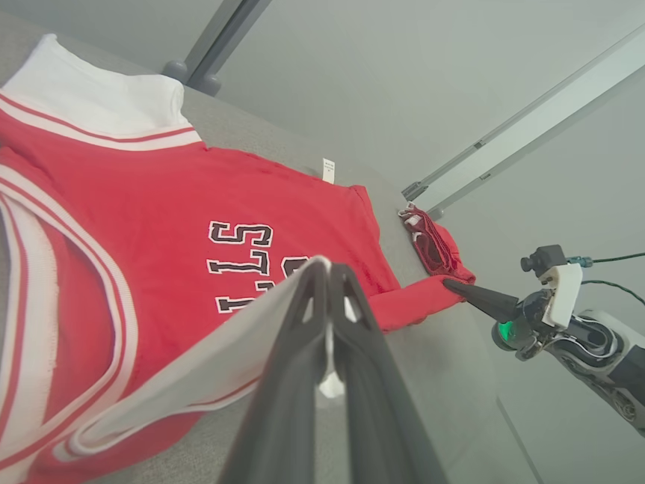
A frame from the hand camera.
The spot at (x=443, y=170) farther than the spot at (x=640, y=53) by? 37.0 cm
Roughly how far is the spot at (x=619, y=275) from the spot at (x=560, y=126) in the actual scene? 48.9 cm
Please compare the spot at (x=44, y=166) and the spot at (x=619, y=275) and say which is nearer to the camera. the spot at (x=44, y=166)
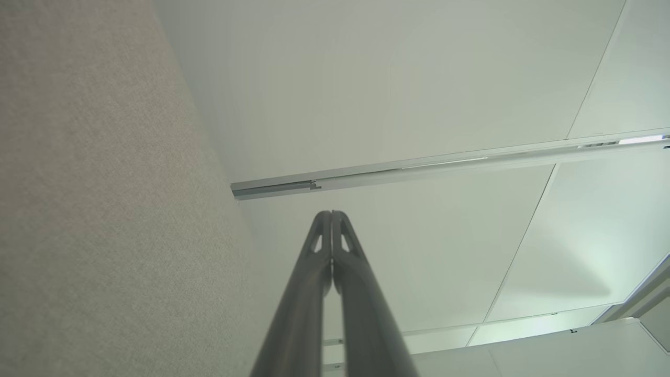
The spot at (x=339, y=195) farther than the spot at (x=292, y=121) by? 15.8 cm
Roughly how far is the spot at (x=299, y=126) from the spot at (x=534, y=277) in the actual scene? 117.5 cm
Please compare the spot at (x=534, y=277) and the spot at (x=299, y=126) and say which is nearer to the camera. the spot at (x=299, y=126)
